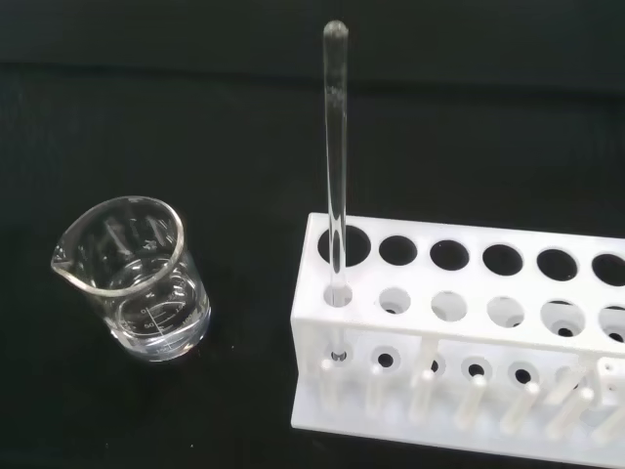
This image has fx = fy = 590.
Where in the image do you see a white rack, and how far from the camera (in centimetres)?
459,333, 30.2 cm
